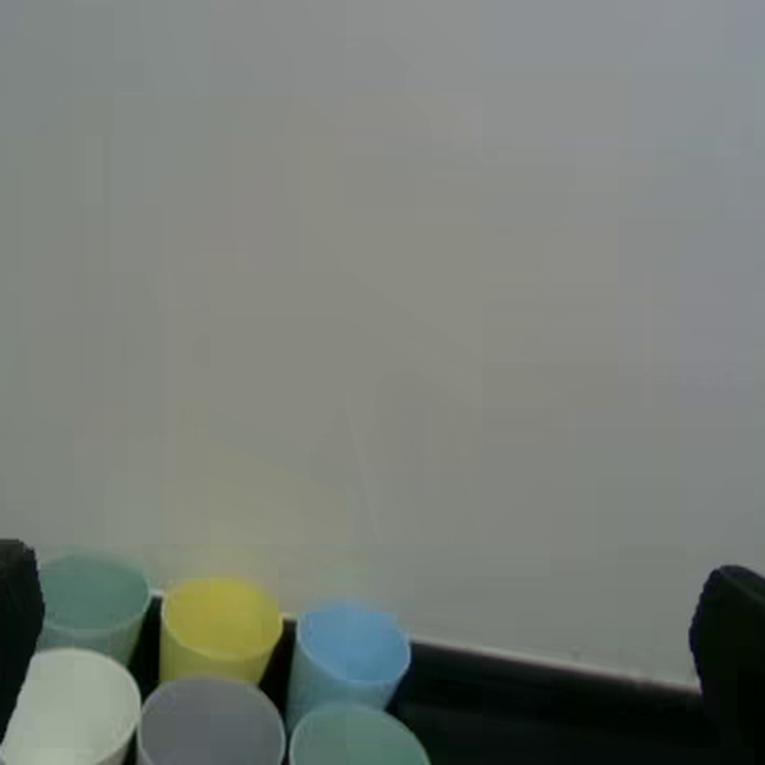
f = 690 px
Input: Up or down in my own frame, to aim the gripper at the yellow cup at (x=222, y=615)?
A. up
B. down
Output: B. down
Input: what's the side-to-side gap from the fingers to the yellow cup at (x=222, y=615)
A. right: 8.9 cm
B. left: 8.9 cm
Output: B. left: 8.9 cm
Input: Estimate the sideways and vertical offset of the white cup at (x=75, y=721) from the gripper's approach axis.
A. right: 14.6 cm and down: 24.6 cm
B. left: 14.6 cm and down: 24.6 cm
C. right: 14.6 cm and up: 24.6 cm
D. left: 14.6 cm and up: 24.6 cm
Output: B. left: 14.6 cm and down: 24.6 cm
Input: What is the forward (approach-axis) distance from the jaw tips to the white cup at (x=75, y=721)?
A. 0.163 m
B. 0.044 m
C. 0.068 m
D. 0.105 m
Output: A. 0.163 m
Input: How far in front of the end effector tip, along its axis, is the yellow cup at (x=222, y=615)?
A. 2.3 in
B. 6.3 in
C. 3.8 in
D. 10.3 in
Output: D. 10.3 in
